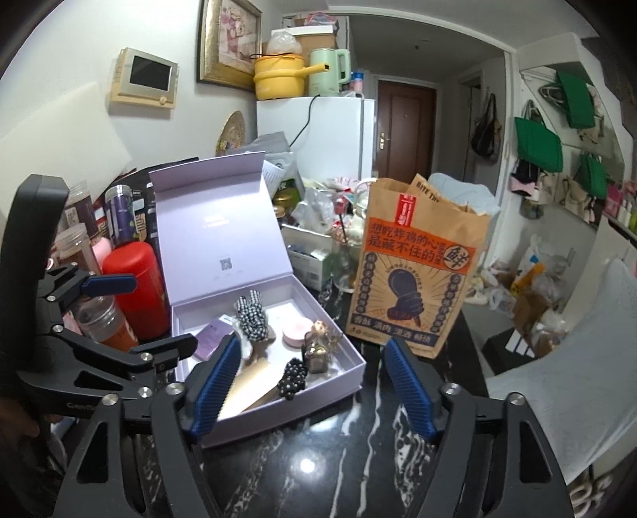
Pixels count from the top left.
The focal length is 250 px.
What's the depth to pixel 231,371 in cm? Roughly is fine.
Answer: About 11 cm from the camera.
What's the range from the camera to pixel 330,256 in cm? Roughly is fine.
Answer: Somewhere near 48 cm.
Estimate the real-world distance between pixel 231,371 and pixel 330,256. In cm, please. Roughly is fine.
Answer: It's about 39 cm.
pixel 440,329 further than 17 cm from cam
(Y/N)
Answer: Y.
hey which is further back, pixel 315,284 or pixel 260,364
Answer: Pixel 315,284 is further.
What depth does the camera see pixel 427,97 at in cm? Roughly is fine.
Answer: The depth is 270 cm.
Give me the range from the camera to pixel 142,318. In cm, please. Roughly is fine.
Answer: Pixel 142,318 sits about 33 cm away.
